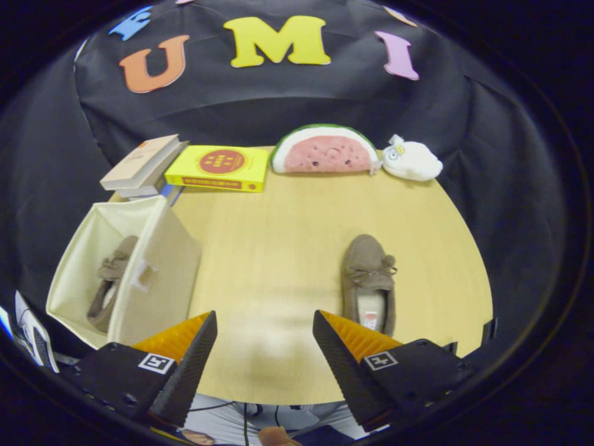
the small white plush at (412, 160)/the cream fabric storage box at (159, 279) farther from lens: The small white plush.
Euclidean the small white plush at (412, 160)–the yellow book at (219, 167): 54 cm.
depth reading for the yellow book at (219, 167): 48 cm.
the wooden table at (289, 235) range from camera: 39 cm.
range delta pixel (258, 250) minus pixel (182, 345): 29 cm.
depth to the watermelon-slice plush at (325, 150): 48 cm.
pixel (185, 106) depth from viewpoint: 57 cm.
d(pixel (297, 204), the cream fabric storage box at (159, 279)): 34 cm.
